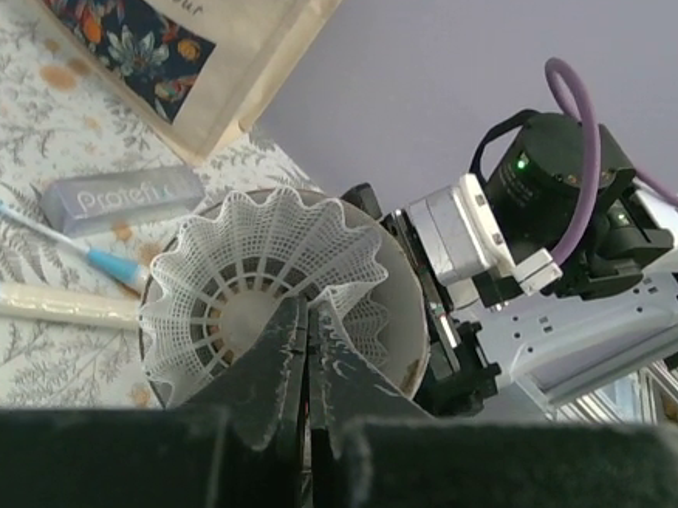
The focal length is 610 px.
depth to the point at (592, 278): 39.6 centimeters
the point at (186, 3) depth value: 58.7 centimeters
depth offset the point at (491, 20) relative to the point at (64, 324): 25.3 centimeters
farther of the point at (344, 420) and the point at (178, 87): The point at (178, 87)
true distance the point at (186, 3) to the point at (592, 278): 45.4 centimeters
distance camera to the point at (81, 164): 60.9 centimeters
